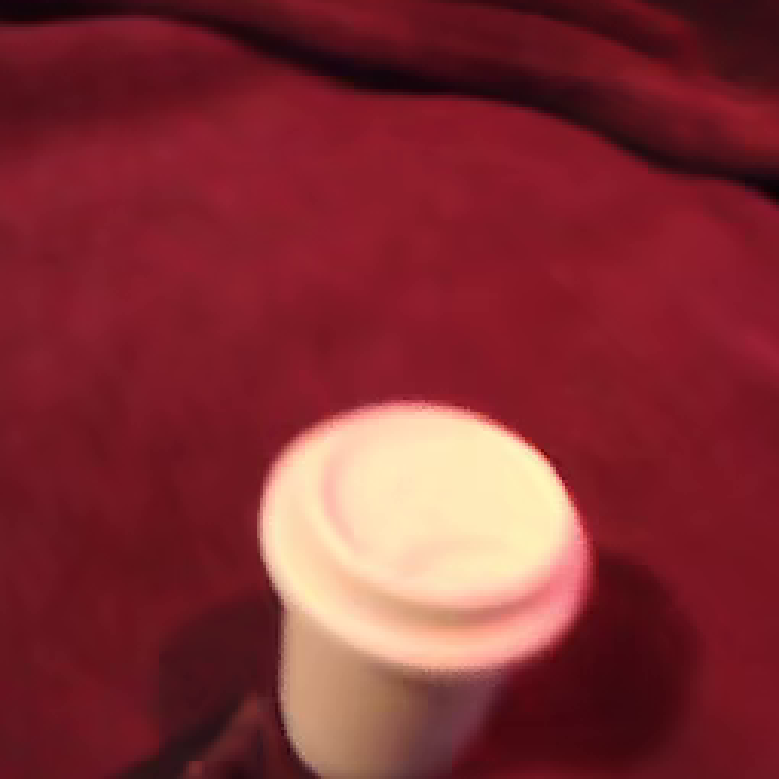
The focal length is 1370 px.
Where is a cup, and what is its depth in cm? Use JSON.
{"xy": [423, 548], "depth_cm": 14.3}
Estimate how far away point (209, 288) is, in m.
0.22
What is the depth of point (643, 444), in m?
0.22
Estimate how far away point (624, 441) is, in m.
0.22
